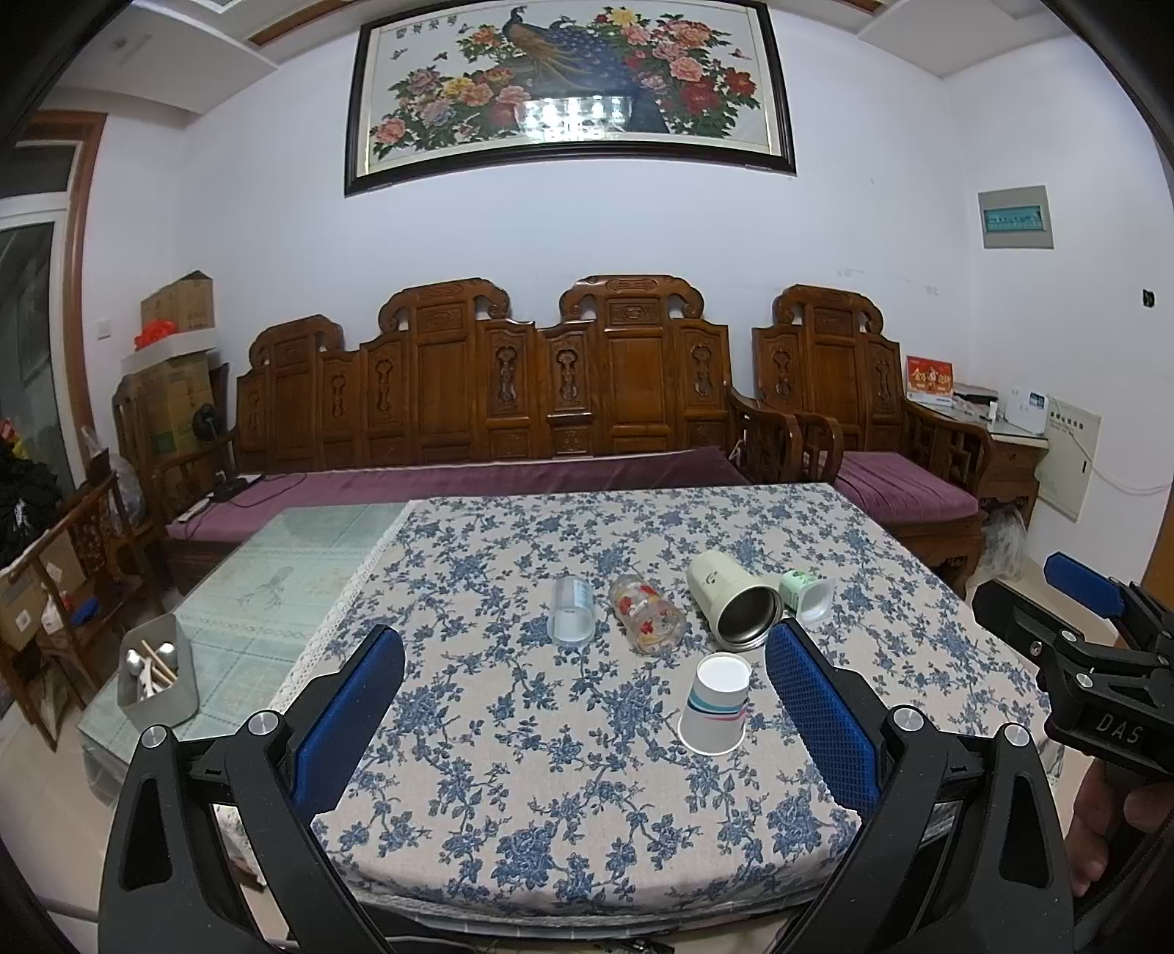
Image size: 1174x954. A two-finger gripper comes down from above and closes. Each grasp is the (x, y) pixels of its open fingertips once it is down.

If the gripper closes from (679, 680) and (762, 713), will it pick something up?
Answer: Yes

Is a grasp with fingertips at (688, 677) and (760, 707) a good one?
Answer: Yes

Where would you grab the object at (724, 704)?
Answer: [[679, 690], [756, 703]]

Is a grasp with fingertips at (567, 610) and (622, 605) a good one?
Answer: No

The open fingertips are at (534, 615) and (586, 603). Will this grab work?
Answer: No

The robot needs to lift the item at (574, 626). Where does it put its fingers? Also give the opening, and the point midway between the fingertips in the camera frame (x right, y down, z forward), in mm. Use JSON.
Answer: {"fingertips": [[544, 611], [600, 608]], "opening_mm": 71, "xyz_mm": [-17, 143, 566]}

